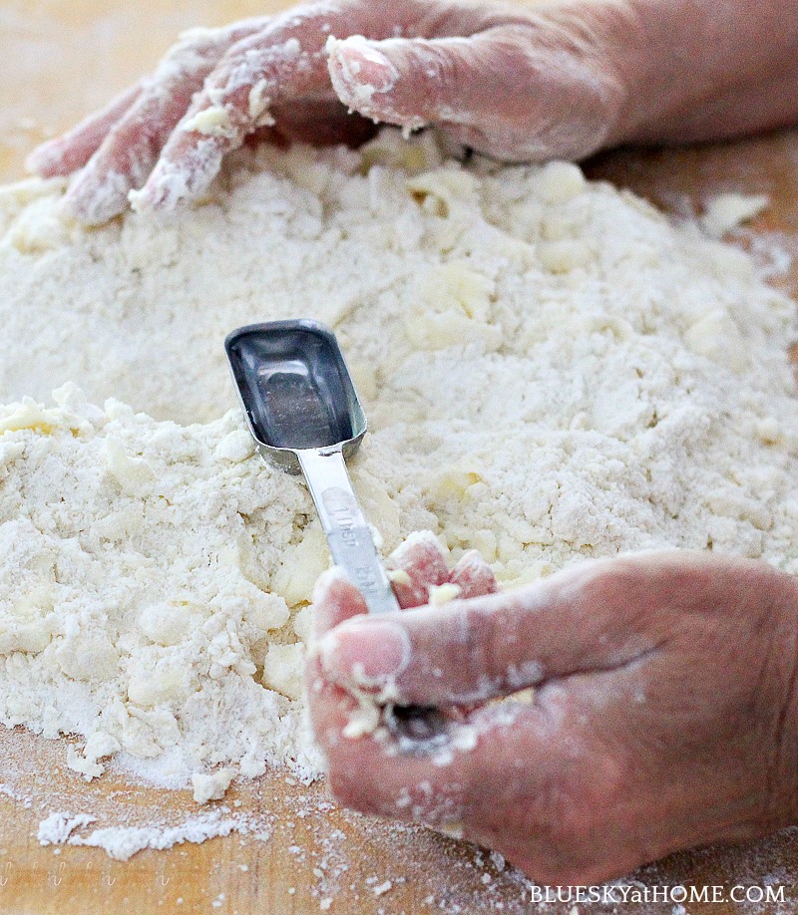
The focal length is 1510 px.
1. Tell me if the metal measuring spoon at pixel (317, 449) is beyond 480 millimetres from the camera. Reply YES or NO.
NO
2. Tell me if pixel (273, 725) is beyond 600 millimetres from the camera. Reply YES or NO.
NO
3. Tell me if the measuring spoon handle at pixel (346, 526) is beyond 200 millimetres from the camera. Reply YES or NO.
YES
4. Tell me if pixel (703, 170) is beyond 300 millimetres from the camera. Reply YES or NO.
YES
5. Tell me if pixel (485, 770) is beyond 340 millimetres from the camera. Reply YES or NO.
NO
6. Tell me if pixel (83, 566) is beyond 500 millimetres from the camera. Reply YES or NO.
NO
